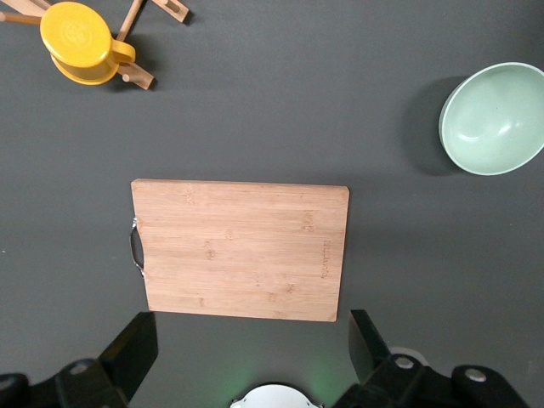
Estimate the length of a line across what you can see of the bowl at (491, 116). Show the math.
Real size ≈ 13.3 cm
Opposite edges: (491, 66), (491, 174)
Size in the image = 174 − 66 = 108 px
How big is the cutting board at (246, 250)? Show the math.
Real size ≈ 32.5 cm
Opposite edges: (142, 246), (342, 254)
Size in the image = √((342 − 142)² + (254 − 246)²) = 200 px
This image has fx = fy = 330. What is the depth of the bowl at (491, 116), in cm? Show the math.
Depth = focal length × real size / size in the image = 330 × 13.3 / 108 = 40.6 cm
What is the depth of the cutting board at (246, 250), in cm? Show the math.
Depth = focal length × real size / size in the image = 330 × 32.5 / 200 = 53.6 cm
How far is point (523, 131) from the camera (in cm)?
42.4
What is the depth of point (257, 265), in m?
0.535
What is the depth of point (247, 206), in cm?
50.2
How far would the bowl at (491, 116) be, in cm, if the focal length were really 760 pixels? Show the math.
Depth = focal length × real size / size in the image = 760 × 13.3 / 108 = 93.6 cm
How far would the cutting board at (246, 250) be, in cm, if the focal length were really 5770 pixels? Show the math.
Depth = focal length × real size / size in the image = 5770 × 32.5 / 200 = 937.6 cm
